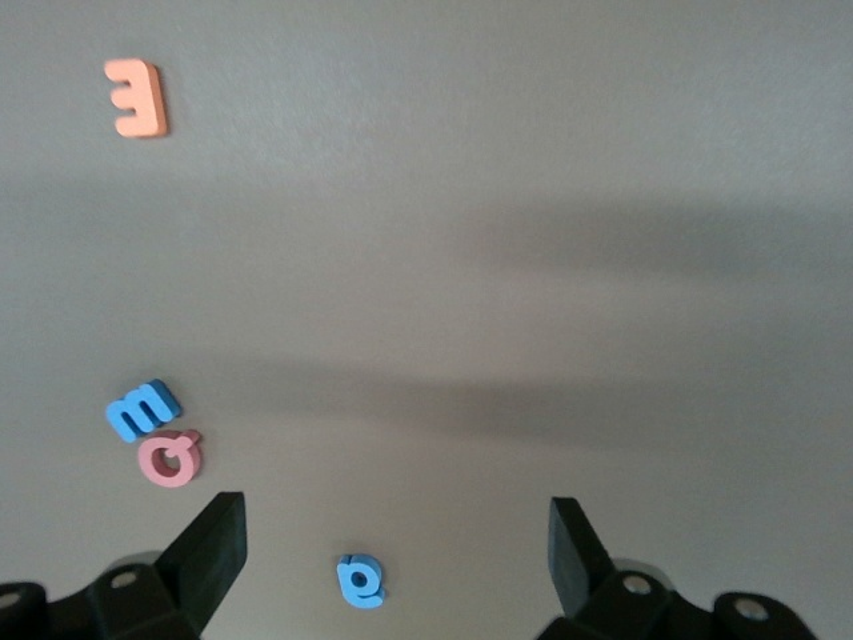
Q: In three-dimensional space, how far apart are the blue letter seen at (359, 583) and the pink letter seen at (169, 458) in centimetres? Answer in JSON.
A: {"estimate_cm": 13.0}
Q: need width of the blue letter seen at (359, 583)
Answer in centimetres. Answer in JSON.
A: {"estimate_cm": 2.5}
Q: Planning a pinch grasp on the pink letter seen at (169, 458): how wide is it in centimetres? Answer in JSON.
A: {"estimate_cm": 3.5}
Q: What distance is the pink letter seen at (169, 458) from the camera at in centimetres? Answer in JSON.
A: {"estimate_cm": 28.5}
